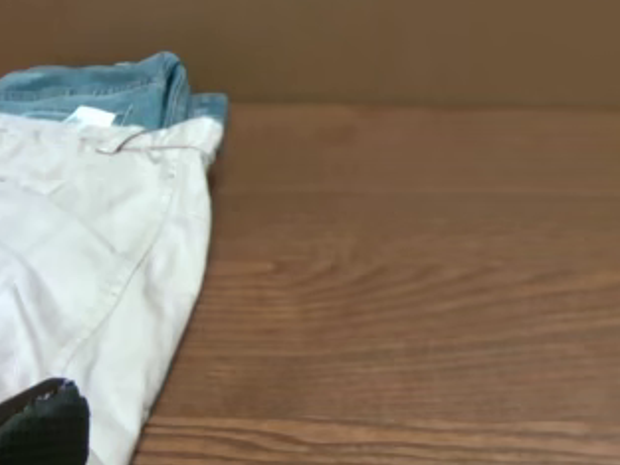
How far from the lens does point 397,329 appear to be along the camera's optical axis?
1.181 feet

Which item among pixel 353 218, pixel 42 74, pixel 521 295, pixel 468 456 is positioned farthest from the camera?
pixel 42 74

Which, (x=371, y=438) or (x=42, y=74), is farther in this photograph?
(x=42, y=74)

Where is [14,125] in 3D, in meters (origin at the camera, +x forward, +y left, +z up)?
(0.511, 0.219, 0.081)

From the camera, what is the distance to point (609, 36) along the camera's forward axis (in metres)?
0.547

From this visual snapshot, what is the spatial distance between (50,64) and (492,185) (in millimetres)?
462

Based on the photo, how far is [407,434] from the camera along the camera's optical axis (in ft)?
0.986

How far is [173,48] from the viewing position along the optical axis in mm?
637

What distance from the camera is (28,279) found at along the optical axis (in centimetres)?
36.4

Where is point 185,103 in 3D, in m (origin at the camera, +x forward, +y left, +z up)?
(0.578, 0.108, 0.114)

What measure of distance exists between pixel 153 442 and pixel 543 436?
0.179 m

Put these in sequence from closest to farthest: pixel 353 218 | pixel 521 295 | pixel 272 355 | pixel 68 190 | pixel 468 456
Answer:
pixel 468 456 < pixel 272 355 < pixel 521 295 < pixel 68 190 < pixel 353 218

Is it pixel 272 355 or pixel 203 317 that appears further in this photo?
pixel 203 317

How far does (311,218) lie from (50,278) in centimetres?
17.3

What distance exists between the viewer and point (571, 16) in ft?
1.784

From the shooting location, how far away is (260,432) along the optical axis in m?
0.309

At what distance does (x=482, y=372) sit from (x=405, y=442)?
0.059 meters

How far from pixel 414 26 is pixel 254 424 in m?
0.403

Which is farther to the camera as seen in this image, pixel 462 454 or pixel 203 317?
pixel 203 317

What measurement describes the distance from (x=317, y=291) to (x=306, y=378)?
0.229ft

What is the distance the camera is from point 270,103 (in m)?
0.646

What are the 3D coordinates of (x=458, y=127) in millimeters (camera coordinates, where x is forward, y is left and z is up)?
(577, -137, 97)

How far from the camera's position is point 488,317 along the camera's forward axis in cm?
36.1
